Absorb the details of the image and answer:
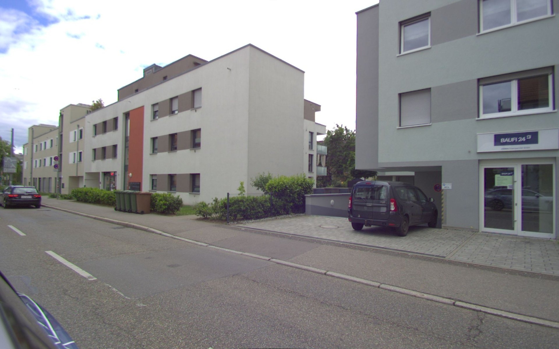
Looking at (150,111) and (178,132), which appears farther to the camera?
(150,111)

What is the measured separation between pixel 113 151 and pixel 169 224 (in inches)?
927

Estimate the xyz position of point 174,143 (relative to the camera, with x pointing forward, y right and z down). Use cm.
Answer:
(2326, -803, -235)

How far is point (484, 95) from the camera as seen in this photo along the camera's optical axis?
9.65 metres

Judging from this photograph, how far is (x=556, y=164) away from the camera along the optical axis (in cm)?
842

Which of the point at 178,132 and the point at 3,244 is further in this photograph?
the point at 178,132

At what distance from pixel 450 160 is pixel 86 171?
38.2 m

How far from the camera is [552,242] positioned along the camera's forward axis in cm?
786

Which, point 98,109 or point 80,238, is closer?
point 80,238

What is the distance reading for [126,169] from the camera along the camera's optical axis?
2862 cm

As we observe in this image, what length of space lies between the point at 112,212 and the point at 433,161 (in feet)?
49.1

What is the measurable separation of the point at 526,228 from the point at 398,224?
4223mm

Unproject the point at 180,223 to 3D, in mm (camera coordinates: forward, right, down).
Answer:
(10969, -3590, 1839)

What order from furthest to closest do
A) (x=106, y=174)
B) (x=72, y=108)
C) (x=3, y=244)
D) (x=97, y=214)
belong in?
(x=72, y=108) → (x=106, y=174) → (x=97, y=214) → (x=3, y=244)

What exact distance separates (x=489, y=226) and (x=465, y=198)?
1079 mm

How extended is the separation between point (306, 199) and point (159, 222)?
6.57 meters

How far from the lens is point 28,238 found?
26.3 feet

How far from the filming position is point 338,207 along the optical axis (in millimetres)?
15742

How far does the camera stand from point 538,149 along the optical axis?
8.55 m

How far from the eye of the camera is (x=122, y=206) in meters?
15.0

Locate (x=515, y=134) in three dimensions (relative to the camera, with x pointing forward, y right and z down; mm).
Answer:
(8865, 7330, -1152)

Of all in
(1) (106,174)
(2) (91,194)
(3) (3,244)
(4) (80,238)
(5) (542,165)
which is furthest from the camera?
(1) (106,174)

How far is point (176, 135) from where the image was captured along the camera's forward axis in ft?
73.7
